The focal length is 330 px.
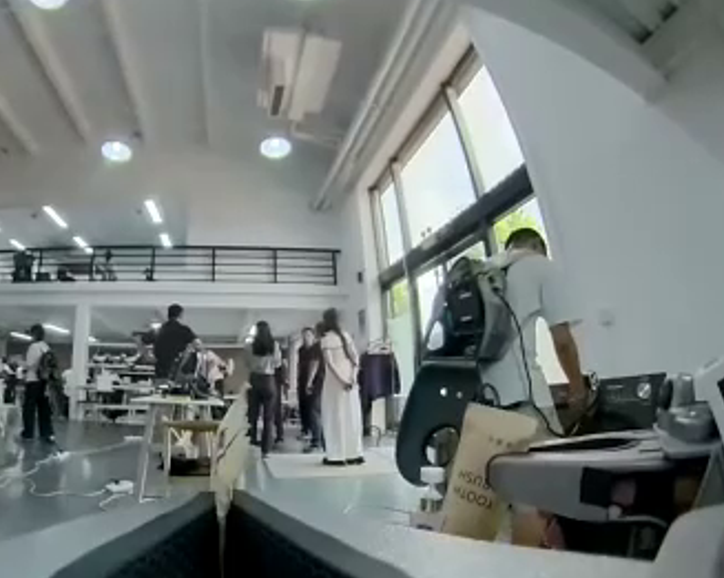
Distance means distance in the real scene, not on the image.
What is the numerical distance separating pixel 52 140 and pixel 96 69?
7.153 feet

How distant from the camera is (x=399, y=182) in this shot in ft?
18.259

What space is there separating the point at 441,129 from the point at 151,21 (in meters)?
4.479

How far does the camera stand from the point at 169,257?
5.699 metres

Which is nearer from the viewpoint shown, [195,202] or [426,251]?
[426,251]

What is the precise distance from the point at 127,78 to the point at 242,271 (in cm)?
413.2

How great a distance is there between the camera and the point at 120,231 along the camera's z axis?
545.4 cm

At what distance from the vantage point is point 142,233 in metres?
5.643

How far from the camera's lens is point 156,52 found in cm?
415.6

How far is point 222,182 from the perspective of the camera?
6303 millimetres

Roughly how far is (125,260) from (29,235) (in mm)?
2320

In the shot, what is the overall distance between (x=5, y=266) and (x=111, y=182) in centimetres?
292.5

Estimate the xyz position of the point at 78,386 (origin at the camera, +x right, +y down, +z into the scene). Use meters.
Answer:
(-4.713, 1.682, 4.140)

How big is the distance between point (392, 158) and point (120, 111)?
5140 millimetres

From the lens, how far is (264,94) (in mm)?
4493

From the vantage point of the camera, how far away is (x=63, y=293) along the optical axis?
444.7 cm

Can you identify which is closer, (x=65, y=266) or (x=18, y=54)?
(x=18, y=54)

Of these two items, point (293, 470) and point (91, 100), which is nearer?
point (293, 470)

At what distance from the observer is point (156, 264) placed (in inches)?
220.06

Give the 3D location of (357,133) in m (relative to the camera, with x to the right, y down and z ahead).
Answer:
(0.037, -2.399, 5.205)

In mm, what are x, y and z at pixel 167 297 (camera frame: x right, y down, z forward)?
(-3421, 116, 5271)
